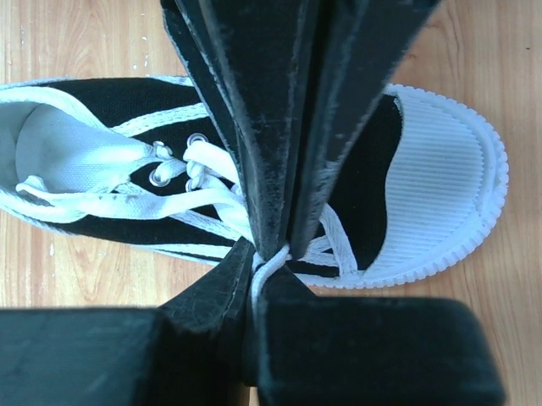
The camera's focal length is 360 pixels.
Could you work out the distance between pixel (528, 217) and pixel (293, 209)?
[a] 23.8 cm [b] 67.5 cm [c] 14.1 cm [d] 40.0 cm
[c]
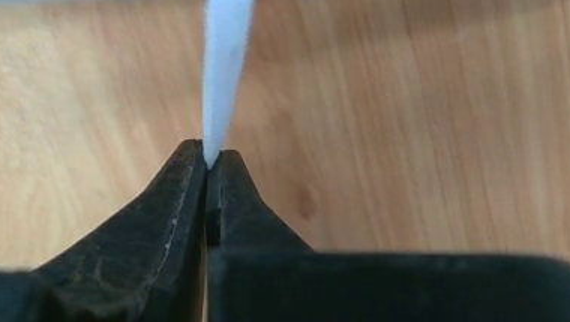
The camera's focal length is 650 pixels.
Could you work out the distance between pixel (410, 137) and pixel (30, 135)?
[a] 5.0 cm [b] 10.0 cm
[b]
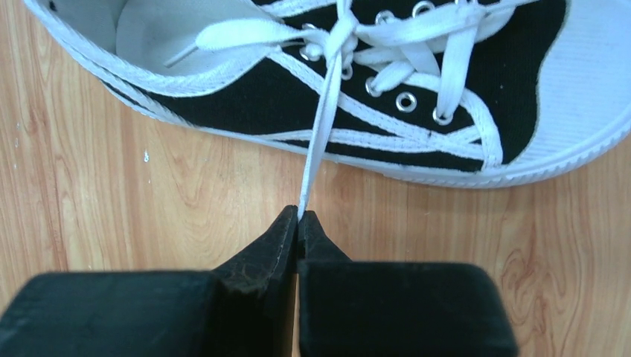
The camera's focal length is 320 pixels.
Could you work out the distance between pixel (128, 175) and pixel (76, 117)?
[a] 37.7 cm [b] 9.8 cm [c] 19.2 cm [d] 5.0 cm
[d]
